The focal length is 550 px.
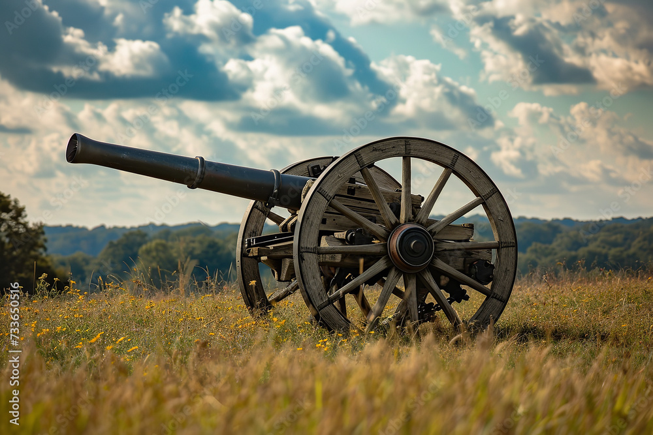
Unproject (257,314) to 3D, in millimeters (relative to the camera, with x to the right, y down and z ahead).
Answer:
(-770, 1081, 6125)

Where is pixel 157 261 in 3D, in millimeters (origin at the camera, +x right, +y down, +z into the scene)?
(-17028, 4396, 55031)

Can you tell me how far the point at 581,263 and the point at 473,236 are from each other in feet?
14.2

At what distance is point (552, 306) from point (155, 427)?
6397mm

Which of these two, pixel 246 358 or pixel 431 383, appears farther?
pixel 246 358

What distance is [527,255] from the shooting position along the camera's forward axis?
45000mm

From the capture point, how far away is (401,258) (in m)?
5.16

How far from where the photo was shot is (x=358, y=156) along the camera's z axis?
516 centimetres

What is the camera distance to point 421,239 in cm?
529

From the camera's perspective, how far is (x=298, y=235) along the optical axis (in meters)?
4.84

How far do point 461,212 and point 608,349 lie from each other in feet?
6.11

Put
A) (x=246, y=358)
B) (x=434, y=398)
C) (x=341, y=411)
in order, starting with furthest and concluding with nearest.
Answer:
(x=246, y=358) > (x=434, y=398) > (x=341, y=411)

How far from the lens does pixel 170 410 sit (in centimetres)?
229

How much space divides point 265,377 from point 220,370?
2.26ft

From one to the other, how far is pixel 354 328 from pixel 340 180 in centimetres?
135

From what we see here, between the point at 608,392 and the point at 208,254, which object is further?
the point at 208,254

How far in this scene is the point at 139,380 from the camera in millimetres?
2453

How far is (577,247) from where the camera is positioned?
4778 cm

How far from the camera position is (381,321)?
18.7 ft

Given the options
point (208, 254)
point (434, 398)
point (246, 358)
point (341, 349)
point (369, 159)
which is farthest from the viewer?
point (208, 254)

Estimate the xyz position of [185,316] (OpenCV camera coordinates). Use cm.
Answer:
(-147, 103, 570)

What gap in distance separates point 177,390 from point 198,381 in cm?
24

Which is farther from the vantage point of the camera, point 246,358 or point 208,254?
point 208,254
